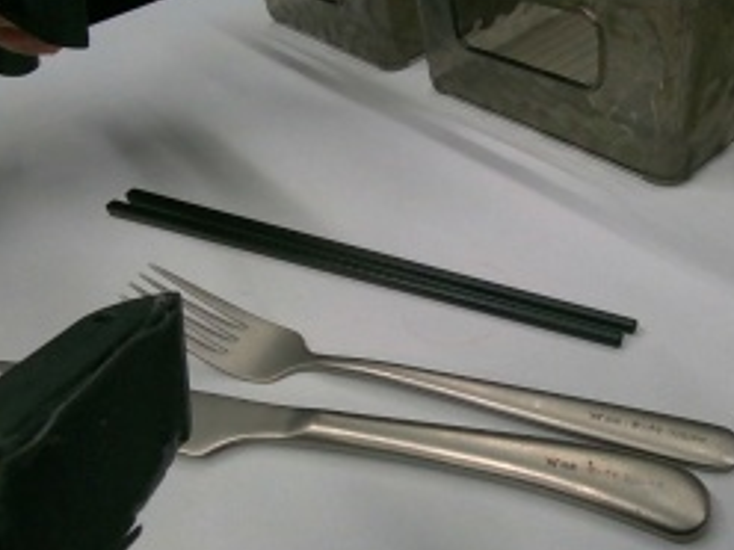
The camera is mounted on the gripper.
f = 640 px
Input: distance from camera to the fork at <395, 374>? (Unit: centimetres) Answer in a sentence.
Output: Relative to the camera, the fork at <395, 374> sits at a depth of 19.9 cm.
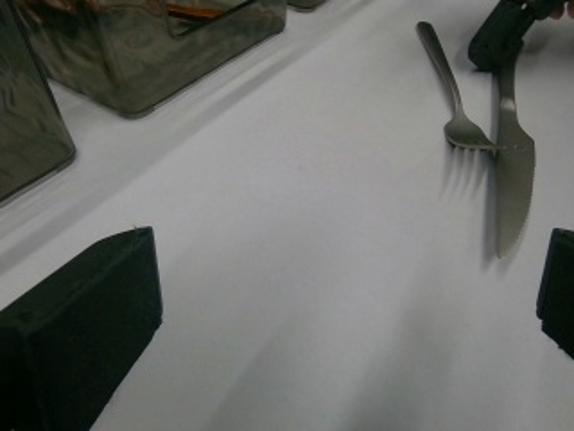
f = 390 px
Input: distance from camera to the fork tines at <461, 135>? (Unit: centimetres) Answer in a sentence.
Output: Relative to the camera, the fork tines at <461, 135> sits at a depth of 20.8 cm.
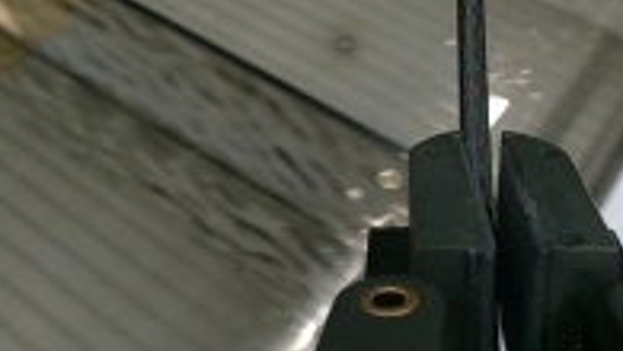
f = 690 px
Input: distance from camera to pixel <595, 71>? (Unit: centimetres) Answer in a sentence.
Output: Relative to the camera, pixel <595, 71> sits at a depth of 28.0 cm.
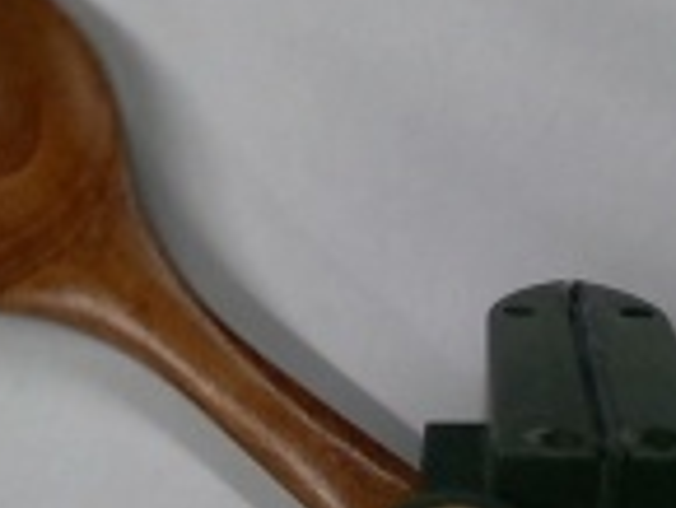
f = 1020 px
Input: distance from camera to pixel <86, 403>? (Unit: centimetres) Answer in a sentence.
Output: Relative to the camera, pixel <86, 403> sits at a depth of 11.9 cm.
